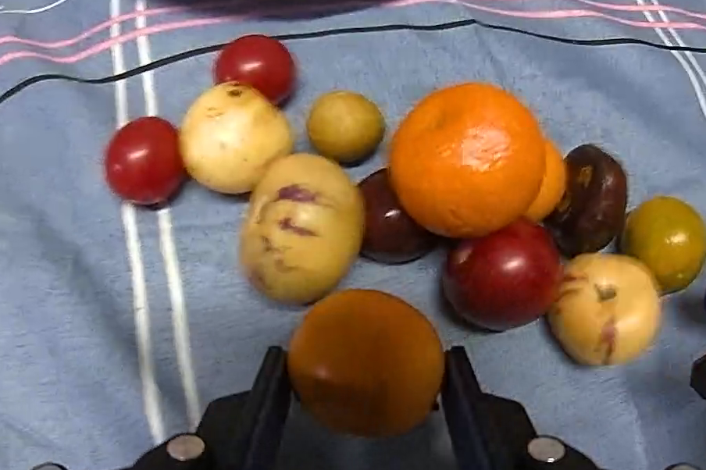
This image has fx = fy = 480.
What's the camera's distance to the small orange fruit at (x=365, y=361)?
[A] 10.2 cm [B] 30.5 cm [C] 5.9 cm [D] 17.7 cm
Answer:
[A] 10.2 cm
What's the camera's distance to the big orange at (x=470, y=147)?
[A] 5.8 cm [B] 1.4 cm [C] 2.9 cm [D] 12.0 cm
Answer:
[D] 12.0 cm
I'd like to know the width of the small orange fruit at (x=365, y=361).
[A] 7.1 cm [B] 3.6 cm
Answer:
[B] 3.6 cm
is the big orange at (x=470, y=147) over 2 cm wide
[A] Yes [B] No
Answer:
[A] Yes
